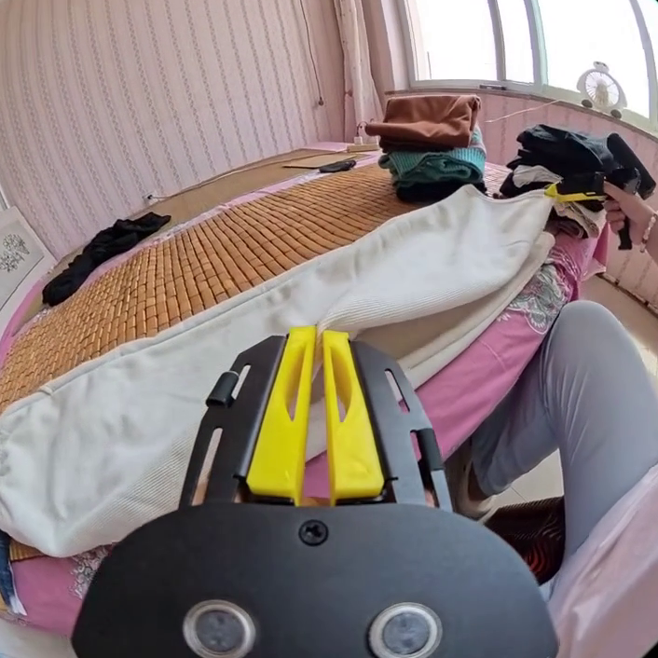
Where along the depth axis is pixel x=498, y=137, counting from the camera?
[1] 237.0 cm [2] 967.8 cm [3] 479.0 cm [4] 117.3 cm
[4]

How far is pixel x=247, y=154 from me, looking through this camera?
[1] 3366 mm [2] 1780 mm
[2]

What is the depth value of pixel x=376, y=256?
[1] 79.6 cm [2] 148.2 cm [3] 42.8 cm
[3]

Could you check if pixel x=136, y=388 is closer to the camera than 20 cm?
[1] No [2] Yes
[1]

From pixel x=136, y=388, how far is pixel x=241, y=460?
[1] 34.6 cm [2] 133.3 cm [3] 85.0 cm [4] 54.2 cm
[1]

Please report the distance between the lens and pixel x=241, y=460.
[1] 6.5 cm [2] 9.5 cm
[1]

